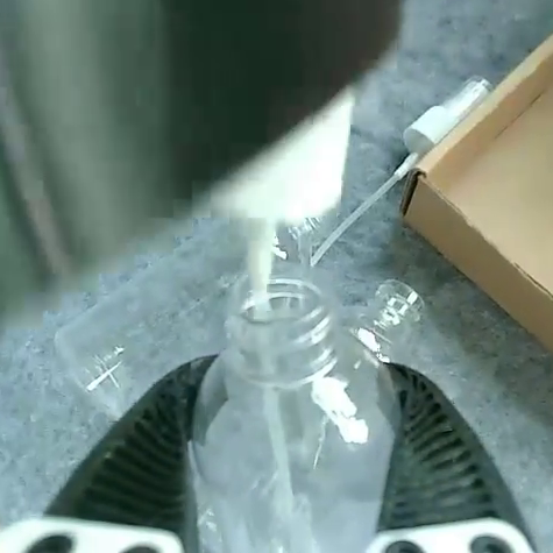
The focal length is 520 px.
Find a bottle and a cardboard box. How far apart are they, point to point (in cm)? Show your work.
Bottle: pixel (266, 466), depth ≈ 10.7 cm
Cardboard box: pixel (545, 197), depth ≈ 23.1 cm
Offset in the image plane ≈ 13.2 cm
Depth offset = 23.1 − 10.7 = 12.4 cm
Total distance = √(offset in the image plane² + depth offset²) = √(13.2² + 12.4²) = 18.1 cm
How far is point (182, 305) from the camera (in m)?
0.22
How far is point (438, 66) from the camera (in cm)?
25.6
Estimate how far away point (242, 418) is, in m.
0.10
